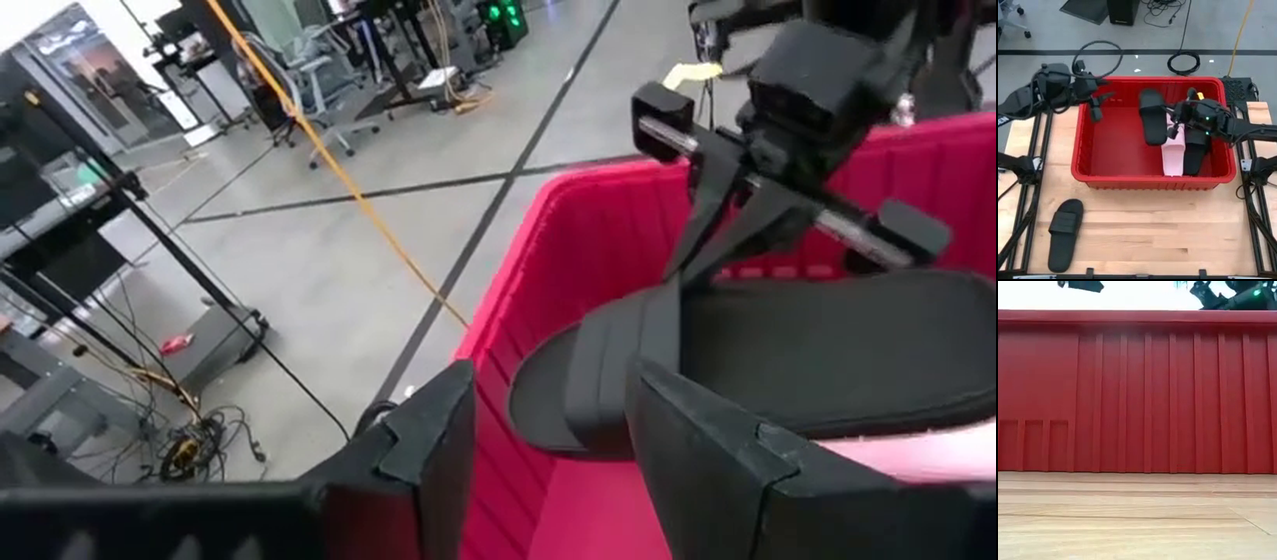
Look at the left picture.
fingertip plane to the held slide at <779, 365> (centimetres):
12.5
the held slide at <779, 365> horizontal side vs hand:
right
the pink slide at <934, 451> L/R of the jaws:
right
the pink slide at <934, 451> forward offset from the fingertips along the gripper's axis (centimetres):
19.9
